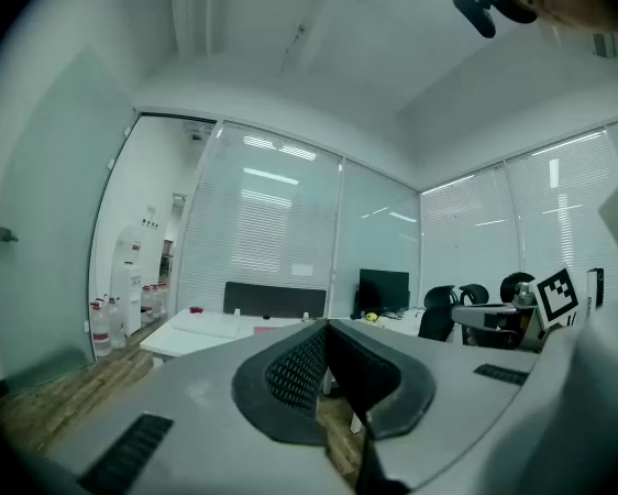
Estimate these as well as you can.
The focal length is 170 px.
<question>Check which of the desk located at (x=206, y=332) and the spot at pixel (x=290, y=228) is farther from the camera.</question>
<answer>The spot at pixel (x=290, y=228) is further.</answer>
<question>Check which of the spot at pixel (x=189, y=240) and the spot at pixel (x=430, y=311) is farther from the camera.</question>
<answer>The spot at pixel (x=189, y=240) is further.</answer>
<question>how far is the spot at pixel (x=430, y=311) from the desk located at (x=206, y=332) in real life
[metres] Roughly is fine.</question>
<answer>Just about 1.3 m.</answer>
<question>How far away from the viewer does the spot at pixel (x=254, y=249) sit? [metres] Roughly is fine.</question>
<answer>I'd say 1.3 m.</answer>
